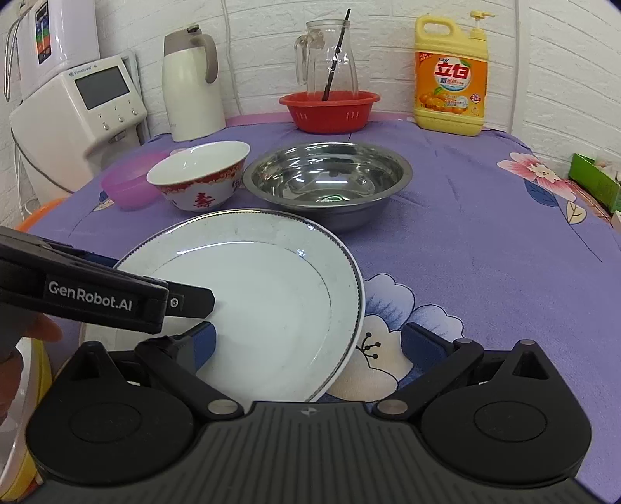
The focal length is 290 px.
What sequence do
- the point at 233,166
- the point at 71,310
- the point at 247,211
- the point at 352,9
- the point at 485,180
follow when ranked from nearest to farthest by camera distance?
1. the point at 71,310
2. the point at 247,211
3. the point at 233,166
4. the point at 485,180
5. the point at 352,9

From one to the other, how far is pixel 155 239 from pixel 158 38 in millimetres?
674

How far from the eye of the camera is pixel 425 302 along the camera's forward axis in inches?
6.70

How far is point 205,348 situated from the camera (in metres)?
0.119

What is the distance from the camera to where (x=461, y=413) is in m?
0.049

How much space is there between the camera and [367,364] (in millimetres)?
142

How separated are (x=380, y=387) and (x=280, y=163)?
0.218 meters

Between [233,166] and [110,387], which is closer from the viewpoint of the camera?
[110,387]

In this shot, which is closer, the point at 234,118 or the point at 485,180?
the point at 485,180

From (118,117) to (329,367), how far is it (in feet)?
2.426

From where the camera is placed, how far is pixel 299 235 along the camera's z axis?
0.195 m

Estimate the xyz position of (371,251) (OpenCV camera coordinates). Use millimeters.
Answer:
(45, -1, 213)

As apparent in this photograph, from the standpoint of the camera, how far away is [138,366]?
7.2 centimetres

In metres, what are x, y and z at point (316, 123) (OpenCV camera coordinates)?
(0.008, -0.216, 0.449)

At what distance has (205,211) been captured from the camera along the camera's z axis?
0.272 metres

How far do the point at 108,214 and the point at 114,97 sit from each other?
45.2 cm

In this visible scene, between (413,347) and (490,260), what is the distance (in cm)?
12.6

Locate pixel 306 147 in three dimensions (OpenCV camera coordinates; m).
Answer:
(-0.005, -0.106, 0.277)

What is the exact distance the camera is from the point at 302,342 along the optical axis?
14.9 cm

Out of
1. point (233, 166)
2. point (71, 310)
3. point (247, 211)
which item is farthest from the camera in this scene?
point (233, 166)

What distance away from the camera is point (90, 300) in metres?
0.079

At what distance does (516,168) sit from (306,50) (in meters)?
0.378

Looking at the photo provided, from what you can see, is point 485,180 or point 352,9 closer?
point 485,180
